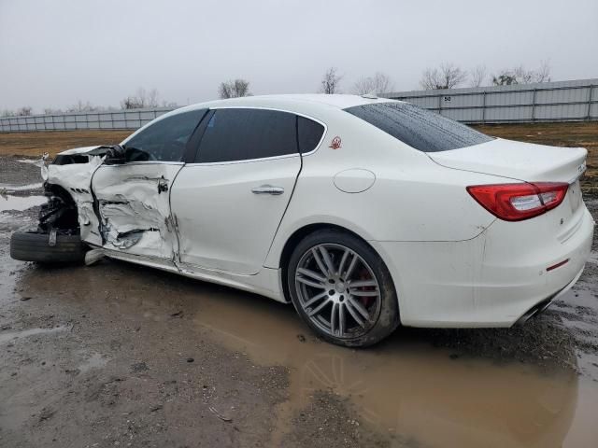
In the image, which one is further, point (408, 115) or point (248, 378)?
point (408, 115)

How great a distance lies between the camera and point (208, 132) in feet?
12.9

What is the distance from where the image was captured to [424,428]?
244cm

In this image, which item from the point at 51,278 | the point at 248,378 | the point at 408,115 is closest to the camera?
the point at 248,378

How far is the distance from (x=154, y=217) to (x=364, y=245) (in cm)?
208

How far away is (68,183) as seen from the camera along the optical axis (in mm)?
4914

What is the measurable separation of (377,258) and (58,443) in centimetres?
191

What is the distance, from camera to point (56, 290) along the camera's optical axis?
4496 mm

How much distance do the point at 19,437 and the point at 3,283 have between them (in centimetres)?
276

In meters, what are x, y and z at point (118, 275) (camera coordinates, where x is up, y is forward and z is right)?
(-0.51, 4.82, -1.77)

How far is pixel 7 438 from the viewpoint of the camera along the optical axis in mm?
2453

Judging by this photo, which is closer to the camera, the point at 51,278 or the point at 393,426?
the point at 393,426

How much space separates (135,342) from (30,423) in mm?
930

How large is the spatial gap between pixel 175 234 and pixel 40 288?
156 centimetres

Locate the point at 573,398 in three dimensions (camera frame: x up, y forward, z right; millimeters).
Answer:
(-924, 2607, 1454)

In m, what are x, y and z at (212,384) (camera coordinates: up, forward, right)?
(-0.93, 2.86, -0.50)

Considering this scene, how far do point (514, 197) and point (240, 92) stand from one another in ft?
214

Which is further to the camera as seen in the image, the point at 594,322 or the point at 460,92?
the point at 460,92

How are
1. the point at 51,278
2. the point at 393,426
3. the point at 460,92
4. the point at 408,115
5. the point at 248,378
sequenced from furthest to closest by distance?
the point at 460,92 > the point at 51,278 > the point at 408,115 > the point at 248,378 > the point at 393,426

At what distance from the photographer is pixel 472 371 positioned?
2914 mm

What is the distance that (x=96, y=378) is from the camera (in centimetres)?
296

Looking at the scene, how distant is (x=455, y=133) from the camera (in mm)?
3436

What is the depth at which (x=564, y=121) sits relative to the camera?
2759 cm
